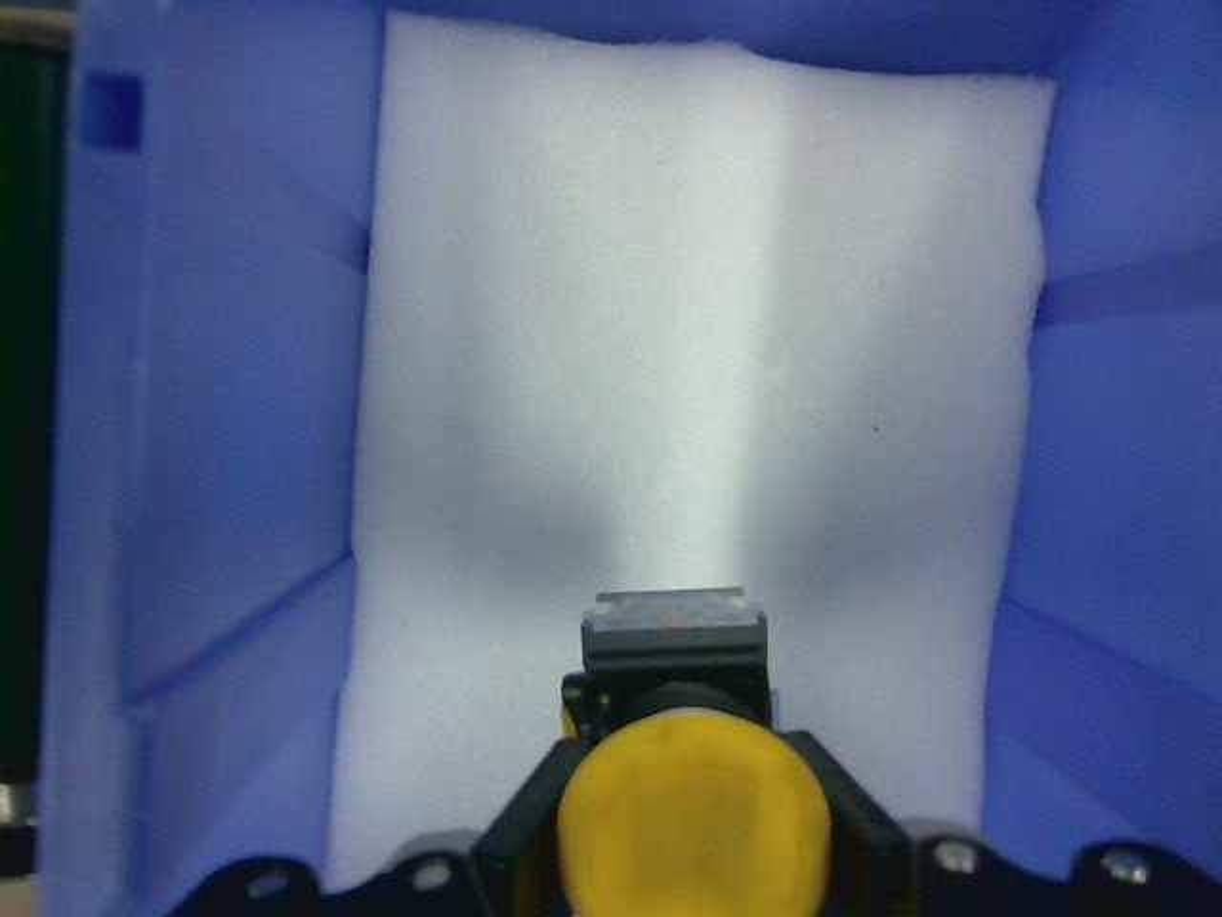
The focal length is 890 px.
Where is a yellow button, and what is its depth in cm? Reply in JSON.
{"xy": [694, 816], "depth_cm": 11.9}
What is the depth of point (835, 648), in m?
0.232
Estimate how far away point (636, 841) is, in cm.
11.4
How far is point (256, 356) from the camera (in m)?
0.160
